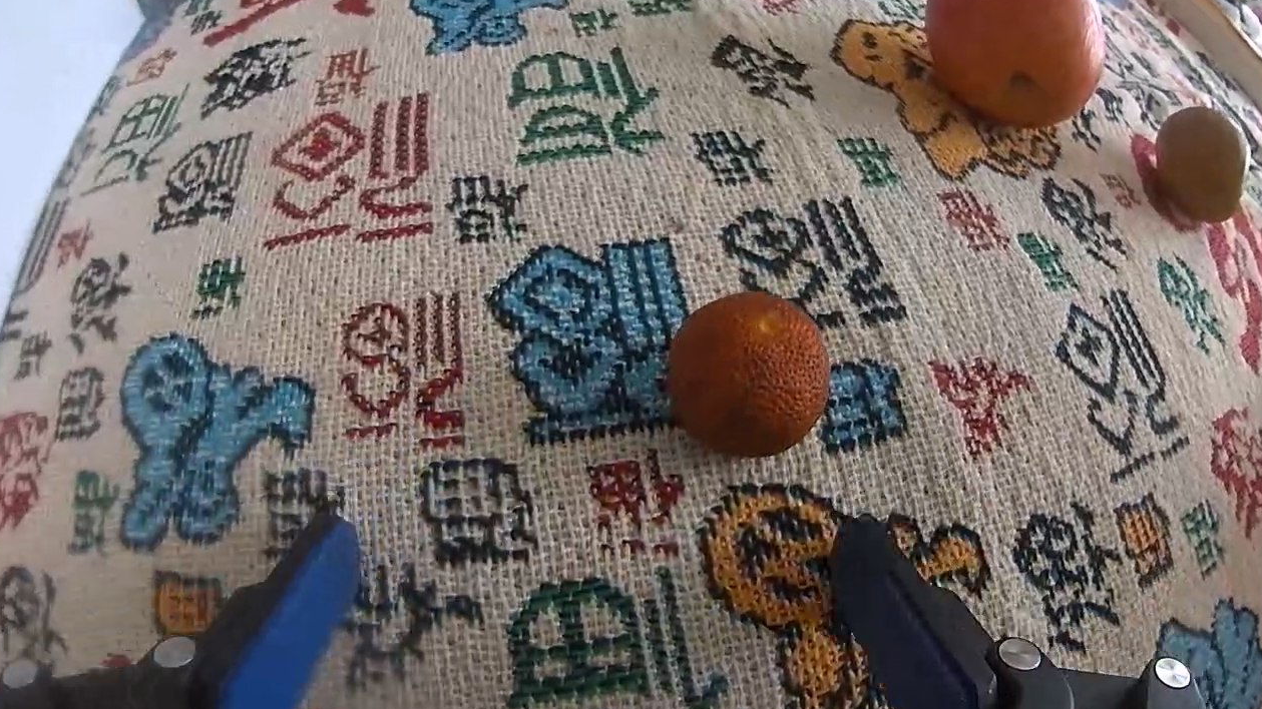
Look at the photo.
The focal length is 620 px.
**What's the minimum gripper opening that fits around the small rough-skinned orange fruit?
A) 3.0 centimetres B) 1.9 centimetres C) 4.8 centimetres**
A)

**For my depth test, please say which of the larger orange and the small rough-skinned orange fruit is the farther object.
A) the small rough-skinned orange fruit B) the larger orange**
B)

